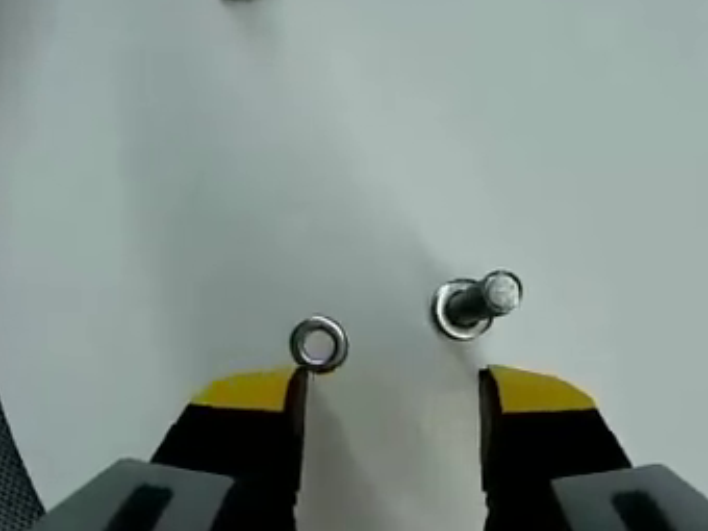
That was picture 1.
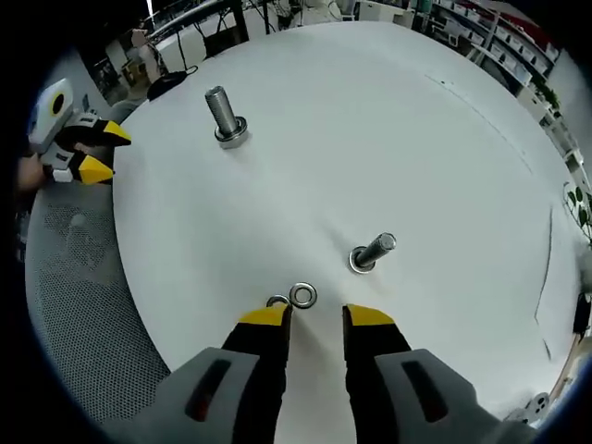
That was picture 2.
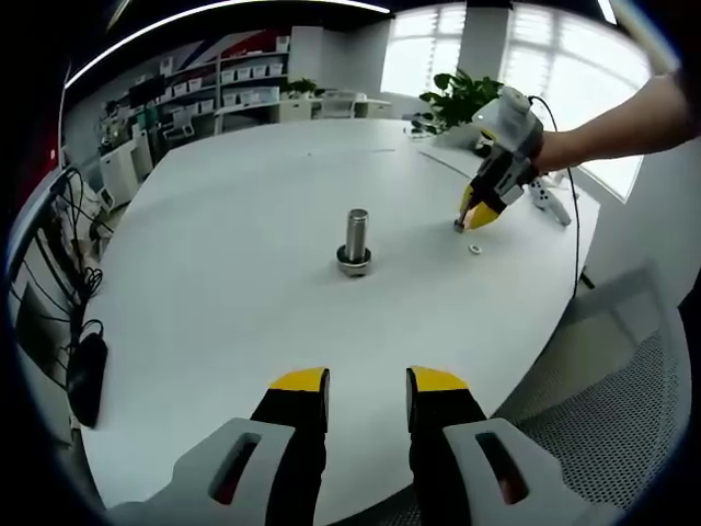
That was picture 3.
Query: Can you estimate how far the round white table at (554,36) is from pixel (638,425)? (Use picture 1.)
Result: 171mm
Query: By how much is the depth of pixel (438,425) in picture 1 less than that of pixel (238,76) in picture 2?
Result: 118mm
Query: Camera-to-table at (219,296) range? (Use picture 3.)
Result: 205mm
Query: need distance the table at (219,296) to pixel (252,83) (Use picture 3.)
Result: 5554mm
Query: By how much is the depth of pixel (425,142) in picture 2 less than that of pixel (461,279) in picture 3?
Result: 72mm
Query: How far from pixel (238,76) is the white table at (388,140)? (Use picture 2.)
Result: 280mm
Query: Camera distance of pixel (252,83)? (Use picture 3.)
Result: 3395mm
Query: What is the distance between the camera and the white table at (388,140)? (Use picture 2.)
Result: 184mm
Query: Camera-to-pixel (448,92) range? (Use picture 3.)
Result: 705mm
